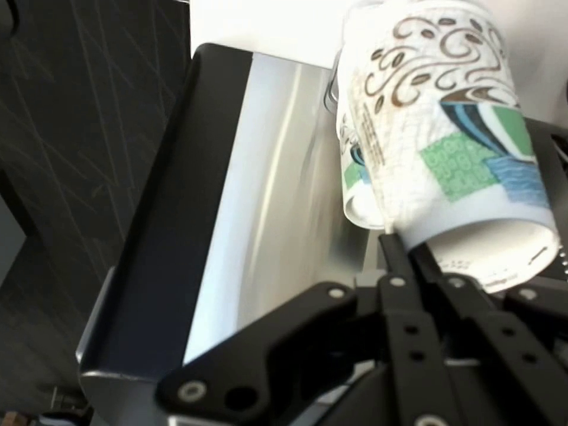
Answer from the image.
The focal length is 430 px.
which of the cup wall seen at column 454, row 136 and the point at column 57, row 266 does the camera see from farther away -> the point at column 57, row 266
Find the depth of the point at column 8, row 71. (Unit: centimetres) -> 173.7 centimeters
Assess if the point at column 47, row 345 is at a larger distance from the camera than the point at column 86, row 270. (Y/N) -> Y
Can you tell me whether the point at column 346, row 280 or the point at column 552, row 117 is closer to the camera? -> the point at column 346, row 280
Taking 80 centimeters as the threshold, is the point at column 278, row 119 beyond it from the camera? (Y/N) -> N
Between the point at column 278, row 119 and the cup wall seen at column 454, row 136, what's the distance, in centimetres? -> 40.8 centimeters
